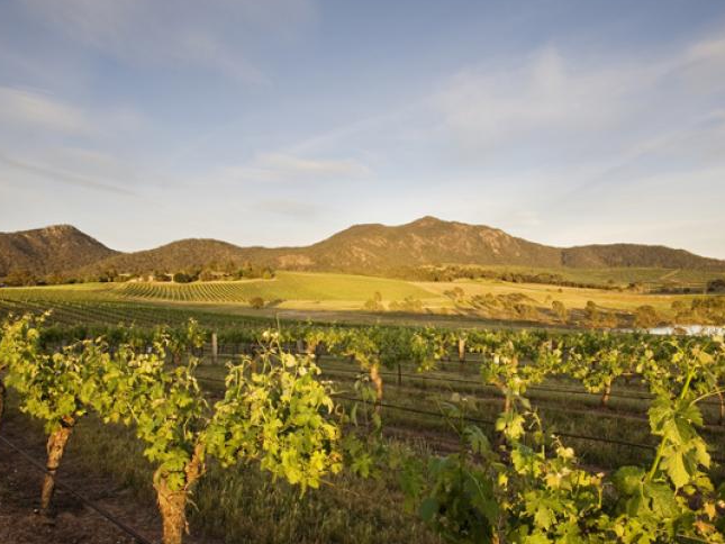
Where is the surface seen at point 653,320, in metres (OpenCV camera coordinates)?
(49.14, 8.35, 71.61)

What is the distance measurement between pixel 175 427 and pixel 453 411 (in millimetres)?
3600

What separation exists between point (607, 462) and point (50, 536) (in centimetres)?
1093

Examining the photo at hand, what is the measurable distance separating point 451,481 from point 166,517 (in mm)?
4158

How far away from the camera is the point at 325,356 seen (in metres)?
35.1

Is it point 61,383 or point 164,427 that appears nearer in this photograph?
point 164,427

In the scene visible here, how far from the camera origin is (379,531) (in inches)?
264

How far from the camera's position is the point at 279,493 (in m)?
7.76

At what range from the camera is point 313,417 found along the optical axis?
4751 millimetres

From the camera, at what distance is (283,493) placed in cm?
775

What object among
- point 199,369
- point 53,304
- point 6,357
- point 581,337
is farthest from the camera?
point 53,304

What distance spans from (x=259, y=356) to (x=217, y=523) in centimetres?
347

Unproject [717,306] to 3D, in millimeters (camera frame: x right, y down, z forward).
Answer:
(60501, 5923, 71468)

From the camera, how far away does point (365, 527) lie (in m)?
6.54

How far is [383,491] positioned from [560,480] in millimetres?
5936

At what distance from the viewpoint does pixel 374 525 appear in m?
6.80

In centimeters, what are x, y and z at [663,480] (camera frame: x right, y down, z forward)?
(211, 147, 292)

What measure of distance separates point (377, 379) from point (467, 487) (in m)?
14.7

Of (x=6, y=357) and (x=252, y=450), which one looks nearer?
(x=252, y=450)

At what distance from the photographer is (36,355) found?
8730 mm

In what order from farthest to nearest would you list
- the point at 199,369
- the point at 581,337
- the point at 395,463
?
the point at 199,369, the point at 581,337, the point at 395,463

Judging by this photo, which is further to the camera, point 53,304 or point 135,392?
point 53,304

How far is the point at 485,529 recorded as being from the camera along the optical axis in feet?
10.0
